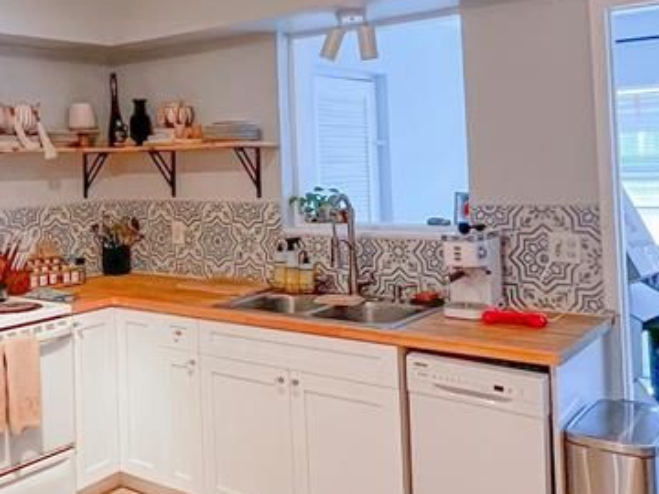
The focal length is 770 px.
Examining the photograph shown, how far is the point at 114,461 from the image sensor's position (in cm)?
351

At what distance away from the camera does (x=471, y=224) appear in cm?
320

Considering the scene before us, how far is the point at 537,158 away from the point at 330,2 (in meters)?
1.00

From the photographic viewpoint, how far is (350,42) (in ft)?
13.3

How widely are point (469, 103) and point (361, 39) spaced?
1.66ft

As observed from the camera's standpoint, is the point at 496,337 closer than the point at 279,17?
Yes

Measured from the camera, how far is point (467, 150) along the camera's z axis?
327cm

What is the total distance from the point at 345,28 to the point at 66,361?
1.83 meters

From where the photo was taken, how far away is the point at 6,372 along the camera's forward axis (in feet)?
9.38

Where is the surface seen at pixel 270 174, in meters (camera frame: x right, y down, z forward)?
(-0.30, -0.36, 3.78)

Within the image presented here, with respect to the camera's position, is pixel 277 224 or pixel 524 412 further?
pixel 277 224

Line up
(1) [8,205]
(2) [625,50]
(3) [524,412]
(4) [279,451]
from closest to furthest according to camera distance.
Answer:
(3) [524,412] < (4) [279,451] < (1) [8,205] < (2) [625,50]

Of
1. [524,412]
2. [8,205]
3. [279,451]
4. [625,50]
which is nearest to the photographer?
[524,412]

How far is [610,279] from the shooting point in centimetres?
303

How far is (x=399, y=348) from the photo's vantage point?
2.79 m

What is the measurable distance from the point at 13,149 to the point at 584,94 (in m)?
2.47

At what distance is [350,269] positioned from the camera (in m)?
3.53

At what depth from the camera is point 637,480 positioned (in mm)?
2465

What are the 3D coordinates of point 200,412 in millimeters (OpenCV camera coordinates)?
(-543, 669, 3270)

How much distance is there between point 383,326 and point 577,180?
35.9 inches

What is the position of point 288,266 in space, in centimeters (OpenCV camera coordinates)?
(-20, 8, 358)

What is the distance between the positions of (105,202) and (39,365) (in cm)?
142

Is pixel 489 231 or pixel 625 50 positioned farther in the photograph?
pixel 625 50
